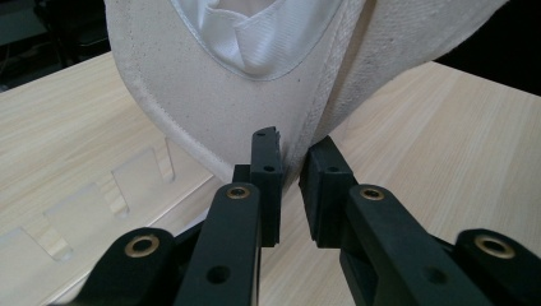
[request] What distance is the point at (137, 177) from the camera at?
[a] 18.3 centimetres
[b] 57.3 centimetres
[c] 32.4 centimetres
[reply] [a] 18.3 centimetres
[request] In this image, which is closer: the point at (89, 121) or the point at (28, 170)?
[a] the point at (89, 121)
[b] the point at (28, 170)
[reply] [b] the point at (28, 170)
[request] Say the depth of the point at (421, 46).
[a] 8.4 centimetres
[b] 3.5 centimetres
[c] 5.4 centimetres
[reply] [a] 8.4 centimetres
